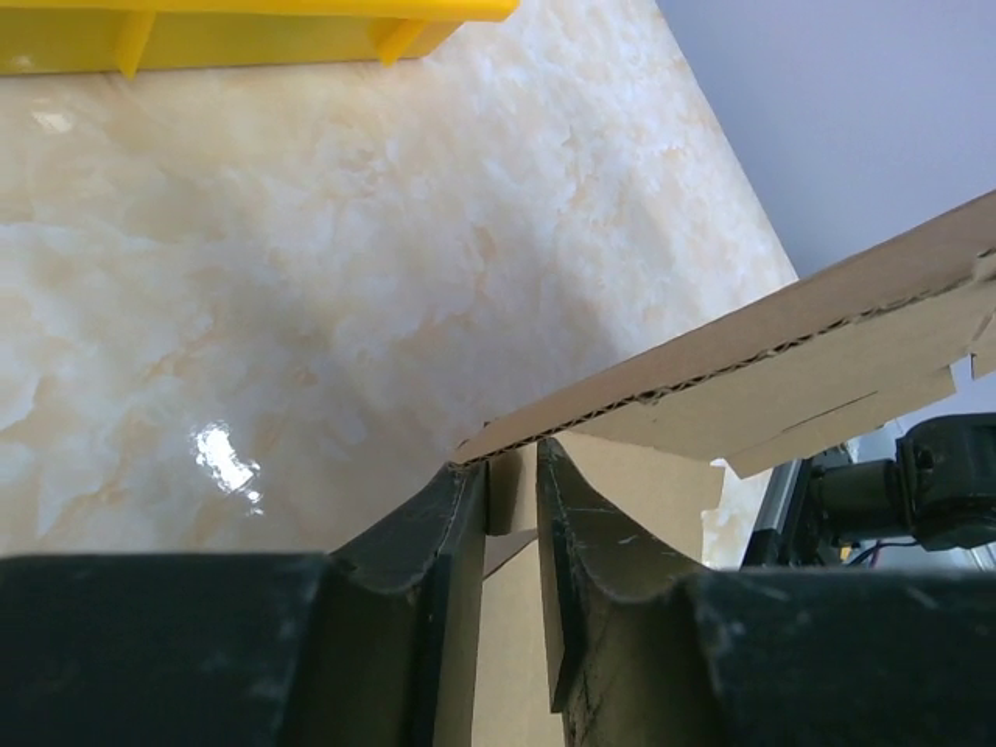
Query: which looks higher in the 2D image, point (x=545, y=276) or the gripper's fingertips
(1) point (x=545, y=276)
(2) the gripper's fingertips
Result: (1) point (x=545, y=276)
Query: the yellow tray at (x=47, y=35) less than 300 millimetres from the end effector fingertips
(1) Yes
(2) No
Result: (1) Yes
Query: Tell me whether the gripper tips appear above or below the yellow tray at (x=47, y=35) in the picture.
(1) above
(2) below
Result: (2) below
